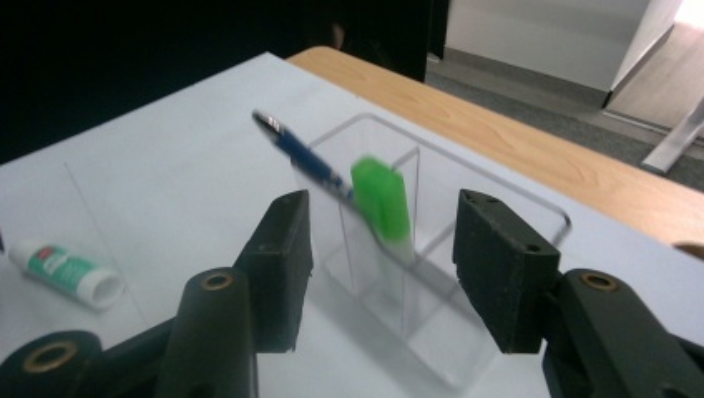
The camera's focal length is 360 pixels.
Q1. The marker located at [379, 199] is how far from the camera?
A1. 16.0 cm

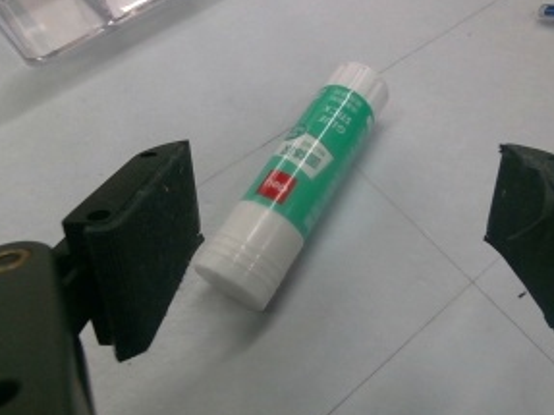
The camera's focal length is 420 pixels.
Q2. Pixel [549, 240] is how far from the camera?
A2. 8.2 cm

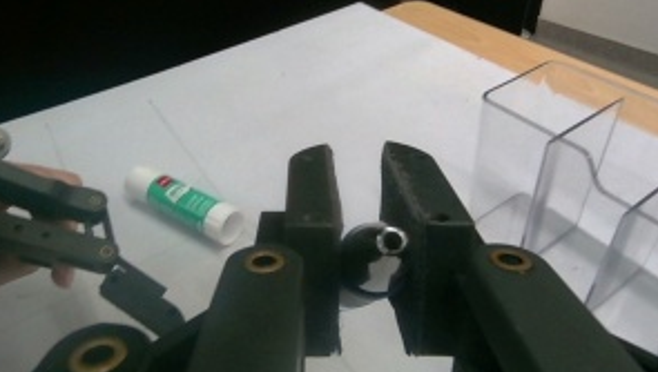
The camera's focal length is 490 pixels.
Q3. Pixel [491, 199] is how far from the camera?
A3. 28.5 cm

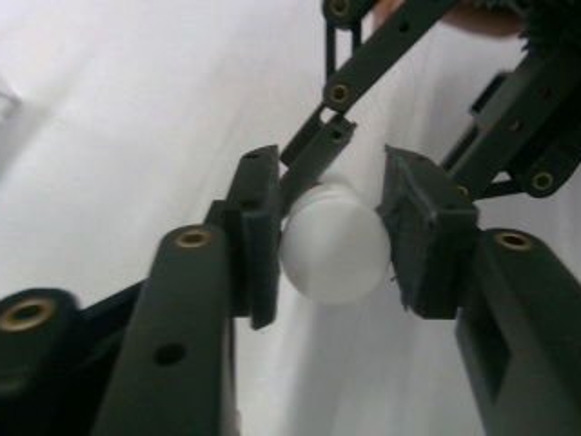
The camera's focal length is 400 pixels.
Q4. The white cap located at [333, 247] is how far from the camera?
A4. 8.1 cm

